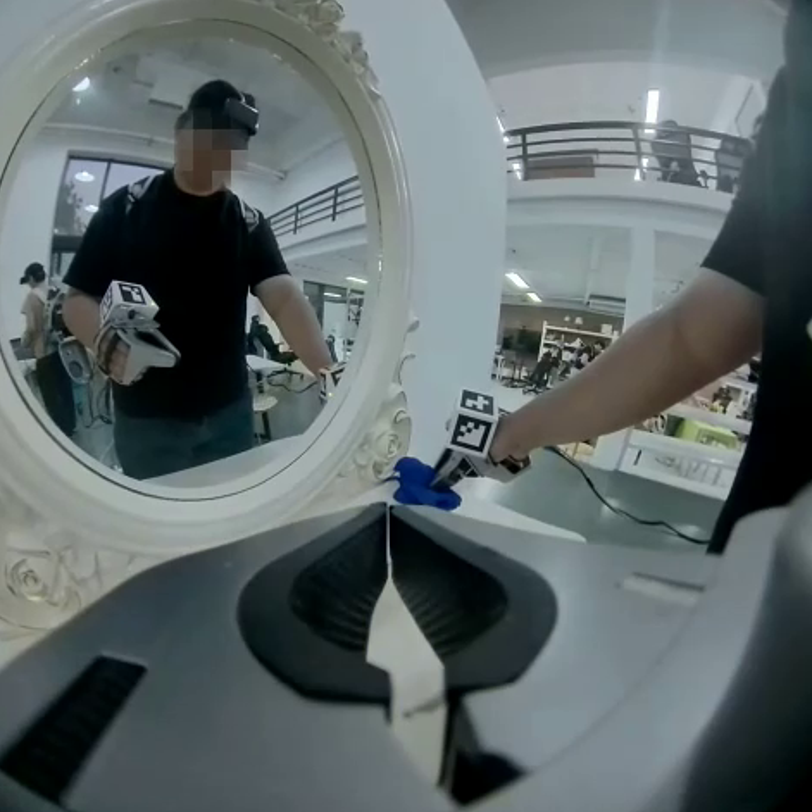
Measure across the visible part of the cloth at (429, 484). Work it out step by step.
Physical size ≈ 10.6 cm
Edge pixels: (395, 479), (450, 487)
Size in pixels = sqrt((450 - 395)^2 + (487 - 479)^2) = 56 px
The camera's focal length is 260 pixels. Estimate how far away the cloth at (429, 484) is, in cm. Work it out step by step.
Depth = focal length * physical size / size in pixels = 260 * 10.6 / 56 = 49.2 cm
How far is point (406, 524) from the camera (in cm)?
9.1
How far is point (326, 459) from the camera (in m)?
0.36
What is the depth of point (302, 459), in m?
0.35
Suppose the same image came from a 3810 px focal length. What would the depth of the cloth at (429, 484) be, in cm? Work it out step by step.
Depth = focal length * physical size / size in pixels = 3810 * 10.6 / 56 = 721.2 cm
